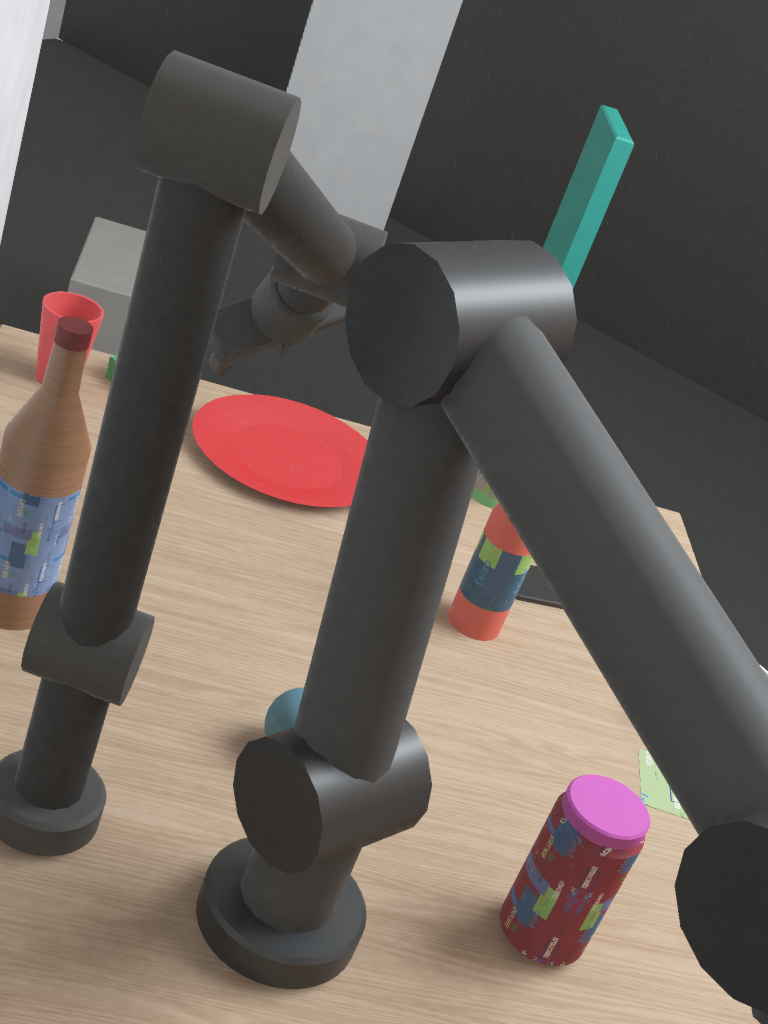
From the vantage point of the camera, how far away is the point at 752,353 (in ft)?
15.647

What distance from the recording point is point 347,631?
3.338 feet

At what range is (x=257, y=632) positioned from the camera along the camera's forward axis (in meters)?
1.496

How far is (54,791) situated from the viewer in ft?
3.789

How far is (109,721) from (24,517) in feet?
0.636

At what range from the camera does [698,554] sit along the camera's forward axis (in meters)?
3.914

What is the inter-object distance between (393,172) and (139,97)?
113.5 cm

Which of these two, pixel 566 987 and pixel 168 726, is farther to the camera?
pixel 168 726

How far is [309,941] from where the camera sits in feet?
3.733

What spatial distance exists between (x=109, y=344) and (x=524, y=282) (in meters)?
2.600

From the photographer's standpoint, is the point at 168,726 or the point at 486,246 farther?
the point at 168,726

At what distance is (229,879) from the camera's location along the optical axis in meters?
1.164

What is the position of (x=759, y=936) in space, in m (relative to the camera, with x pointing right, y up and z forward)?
(0.188, -0.212, 0.752)

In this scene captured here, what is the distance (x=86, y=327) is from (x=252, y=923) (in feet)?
1.658

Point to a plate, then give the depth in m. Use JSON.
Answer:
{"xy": [282, 448], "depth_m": 1.808}

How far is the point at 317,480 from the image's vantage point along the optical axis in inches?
69.76

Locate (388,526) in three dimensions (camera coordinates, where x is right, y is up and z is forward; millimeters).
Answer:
(3, -9, 978)

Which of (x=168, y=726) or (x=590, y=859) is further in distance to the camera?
(x=168, y=726)
